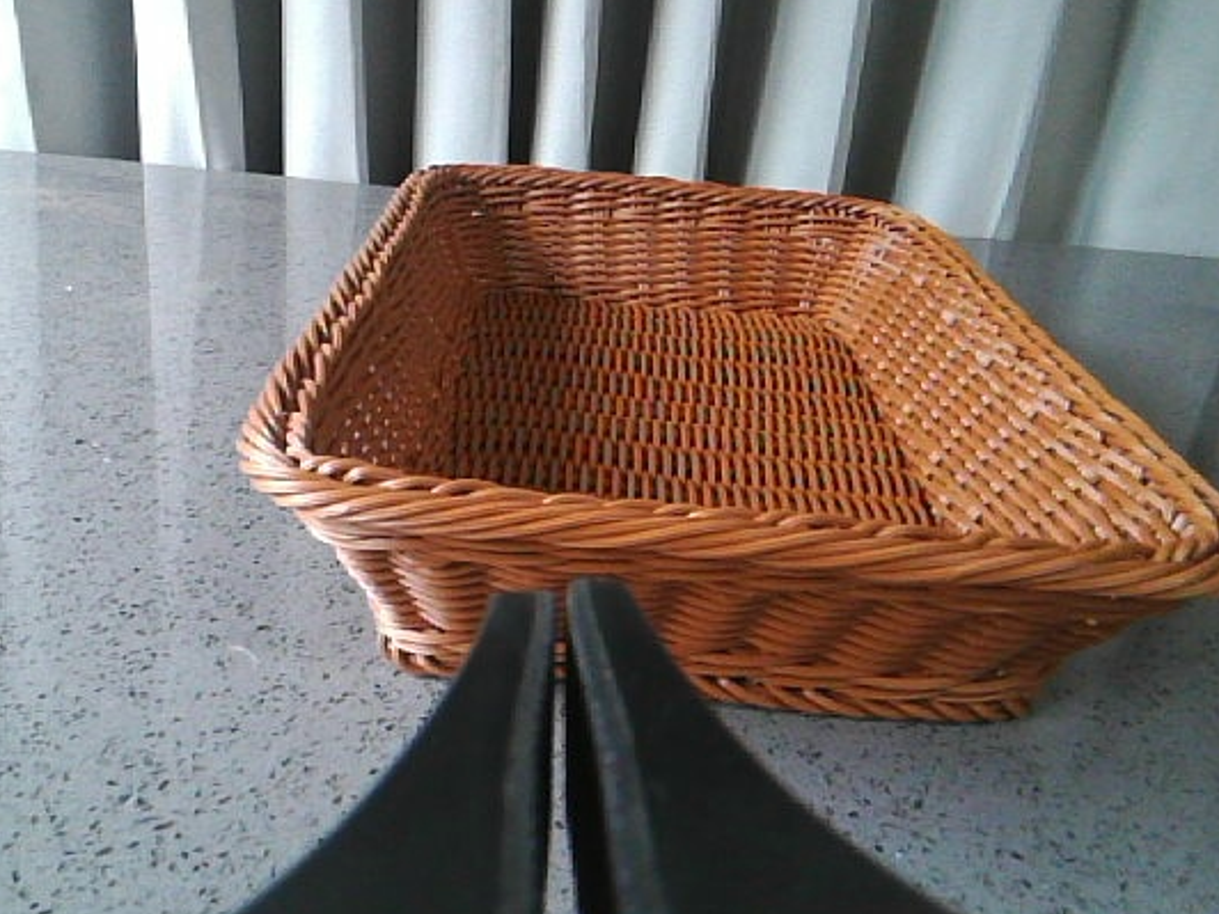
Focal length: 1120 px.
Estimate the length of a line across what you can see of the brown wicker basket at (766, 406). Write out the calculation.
Actual size ≈ 24.1 cm
Edge pixels: (259, 397), (1217, 492)
Size in pixels = √((1217 - 259)² + (492 - 397)²) = 963 px
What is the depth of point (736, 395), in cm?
46.3
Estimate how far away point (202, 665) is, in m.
0.293
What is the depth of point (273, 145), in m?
0.803
